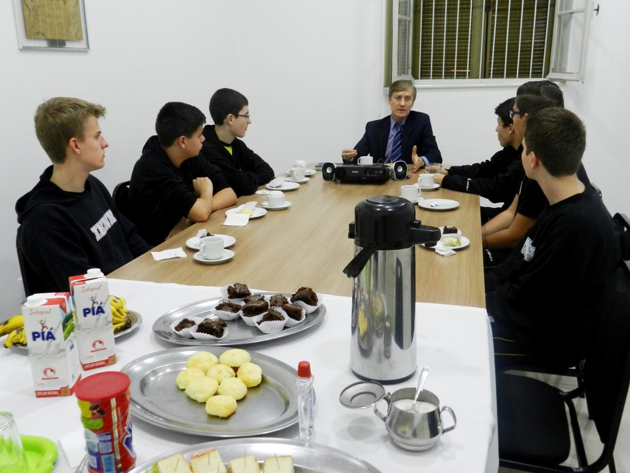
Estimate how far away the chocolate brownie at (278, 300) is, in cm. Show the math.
Endpoints: (269, 302), (288, 299)
Real size ~ 4.4 cm
Size in the image = sqrt((288 - 269)**2 + (302 - 299)**2) = 19 px
Focal length ~ 540 px
Depth = focal length * real size / size in the image = 540 * 4.4 / 19 = 125.1 cm
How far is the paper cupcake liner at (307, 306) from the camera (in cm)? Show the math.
Endpoints: (292, 303), (319, 296)
Real size ~ 6.4 cm
Size in the image = sqrt((319 - 292)**2 + (303 - 296)**2) = 28 px
Depth = focal length * real size / size in the image = 540 * 6.4 / 28 = 123.4 cm
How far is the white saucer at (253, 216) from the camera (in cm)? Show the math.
Endpoints: (224, 214), (266, 213)
Real size ~ 18.0 cm
Size in the image = sqrt((266 - 224)**2 + (214 - 213)**2) = 42 px
Depth = focal length * real size / size in the image = 540 * 18.0 / 42 = 231.4 cm
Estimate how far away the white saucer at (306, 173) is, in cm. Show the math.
Endpoints: (286, 171), (316, 173)
Real size ~ 18.4 cm
Size in the image = sqrt((316 - 286)**2 + (173 - 171)**2) = 30 px
Depth = focal length * real size / size in the image = 540 * 18.4 / 30 = 331.2 cm
